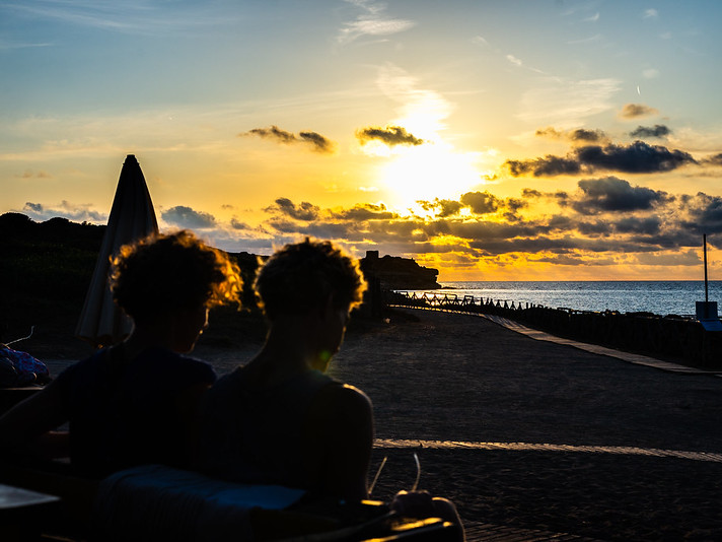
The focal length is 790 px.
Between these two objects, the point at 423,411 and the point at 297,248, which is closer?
the point at 297,248

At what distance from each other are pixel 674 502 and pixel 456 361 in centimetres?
1441

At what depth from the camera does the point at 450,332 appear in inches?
1313

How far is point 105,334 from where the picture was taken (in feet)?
19.7

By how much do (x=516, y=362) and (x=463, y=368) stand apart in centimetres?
237

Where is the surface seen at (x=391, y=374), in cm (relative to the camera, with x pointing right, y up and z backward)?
(66, -218, -1666)

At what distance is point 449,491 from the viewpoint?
5.90 m

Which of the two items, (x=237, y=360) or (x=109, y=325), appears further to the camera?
(x=237, y=360)

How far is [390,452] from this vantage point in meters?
7.46

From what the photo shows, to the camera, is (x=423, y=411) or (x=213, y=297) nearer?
(x=213, y=297)

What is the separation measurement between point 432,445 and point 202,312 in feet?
18.4

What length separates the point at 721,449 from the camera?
8.51 metres

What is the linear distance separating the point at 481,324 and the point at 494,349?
17.0 meters

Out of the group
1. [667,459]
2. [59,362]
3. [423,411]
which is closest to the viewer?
[667,459]

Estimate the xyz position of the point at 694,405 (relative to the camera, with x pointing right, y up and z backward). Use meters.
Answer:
(5.25, -2.12, -12.31)

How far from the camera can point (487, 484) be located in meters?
6.12

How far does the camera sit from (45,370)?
789 cm

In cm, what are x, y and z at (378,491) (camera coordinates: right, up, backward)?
(13, -166, -593)

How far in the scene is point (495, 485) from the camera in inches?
240

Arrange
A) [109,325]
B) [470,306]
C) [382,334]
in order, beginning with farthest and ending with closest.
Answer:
[470,306]
[382,334]
[109,325]

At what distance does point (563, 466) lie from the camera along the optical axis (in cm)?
687

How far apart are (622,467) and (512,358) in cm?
1439

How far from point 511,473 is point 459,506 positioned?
1.26m
